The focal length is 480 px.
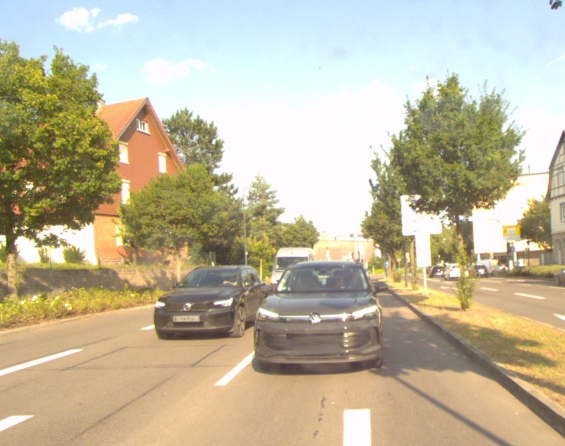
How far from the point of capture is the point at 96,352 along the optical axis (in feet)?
33.9

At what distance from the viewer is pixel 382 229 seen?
3490 centimetres

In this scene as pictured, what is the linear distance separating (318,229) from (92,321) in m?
35.2

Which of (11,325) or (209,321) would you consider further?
(11,325)

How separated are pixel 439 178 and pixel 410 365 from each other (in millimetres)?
5243

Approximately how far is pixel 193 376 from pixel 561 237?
40.3 m

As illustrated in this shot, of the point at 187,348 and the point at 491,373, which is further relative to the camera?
the point at 187,348

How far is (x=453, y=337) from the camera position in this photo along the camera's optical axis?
9027 mm

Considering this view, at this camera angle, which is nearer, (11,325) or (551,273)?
(11,325)

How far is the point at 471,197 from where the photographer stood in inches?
453

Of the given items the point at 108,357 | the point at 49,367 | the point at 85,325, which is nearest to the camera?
the point at 49,367

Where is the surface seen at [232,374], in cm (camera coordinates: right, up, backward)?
(-73, -241, -760)

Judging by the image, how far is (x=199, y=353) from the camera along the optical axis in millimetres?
9753

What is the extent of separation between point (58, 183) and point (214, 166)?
28.0 meters

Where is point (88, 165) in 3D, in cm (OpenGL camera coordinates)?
(-661, 193, -1845)

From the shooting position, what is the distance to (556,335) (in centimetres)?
858

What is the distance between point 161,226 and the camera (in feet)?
81.6

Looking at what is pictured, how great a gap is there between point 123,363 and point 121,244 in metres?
28.0

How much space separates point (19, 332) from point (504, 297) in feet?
56.8

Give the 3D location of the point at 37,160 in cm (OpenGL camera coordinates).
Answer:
(-747, 187, -1664)

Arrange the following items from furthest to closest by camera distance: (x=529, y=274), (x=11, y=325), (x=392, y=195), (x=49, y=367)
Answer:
(x=529, y=274), (x=392, y=195), (x=11, y=325), (x=49, y=367)

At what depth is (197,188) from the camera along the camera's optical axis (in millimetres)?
25534

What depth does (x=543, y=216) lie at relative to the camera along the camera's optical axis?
47178mm
